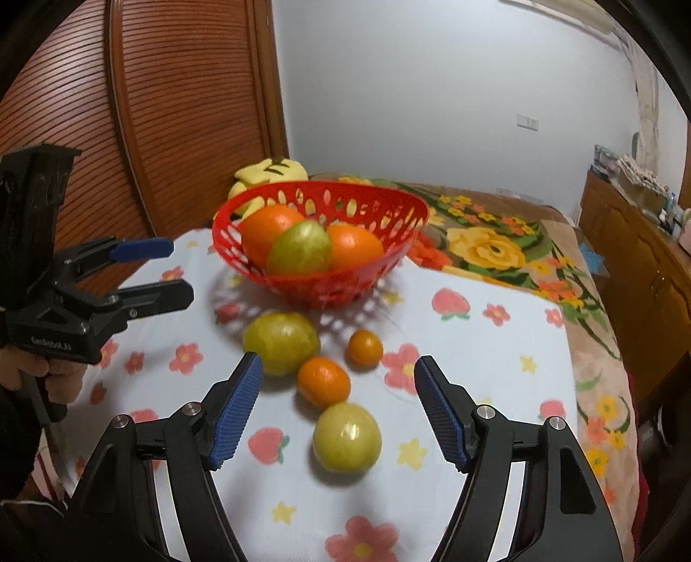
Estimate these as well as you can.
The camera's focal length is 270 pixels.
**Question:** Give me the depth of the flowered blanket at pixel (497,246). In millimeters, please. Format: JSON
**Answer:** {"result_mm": 841}

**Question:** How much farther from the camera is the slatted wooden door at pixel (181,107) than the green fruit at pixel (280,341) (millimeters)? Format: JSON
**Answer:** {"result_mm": 452}

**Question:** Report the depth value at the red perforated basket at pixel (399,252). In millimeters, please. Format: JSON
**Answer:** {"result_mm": 216}

